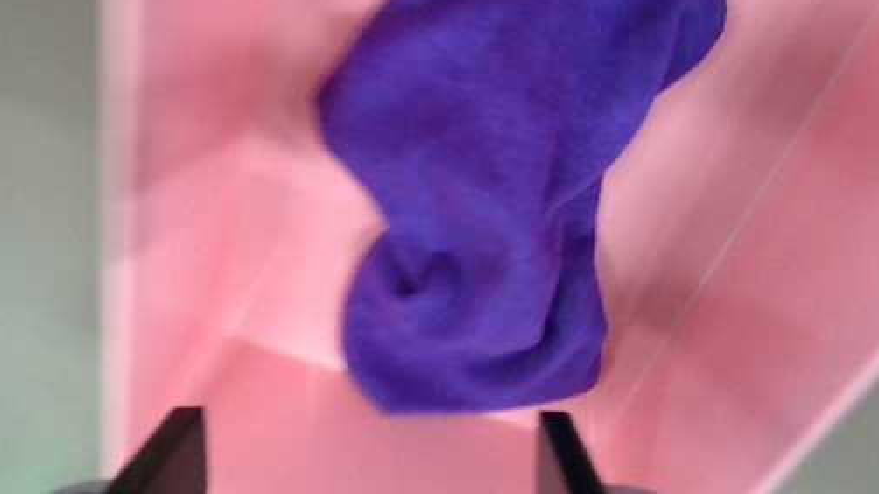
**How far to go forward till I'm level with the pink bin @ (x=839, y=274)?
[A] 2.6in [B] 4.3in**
A

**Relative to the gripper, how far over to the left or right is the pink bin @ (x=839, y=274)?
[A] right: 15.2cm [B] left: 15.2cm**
A

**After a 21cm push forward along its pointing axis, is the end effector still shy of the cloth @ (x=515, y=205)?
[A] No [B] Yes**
A

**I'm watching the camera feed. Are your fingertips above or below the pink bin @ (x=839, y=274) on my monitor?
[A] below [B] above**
A

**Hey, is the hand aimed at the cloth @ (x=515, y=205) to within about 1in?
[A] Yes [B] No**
B

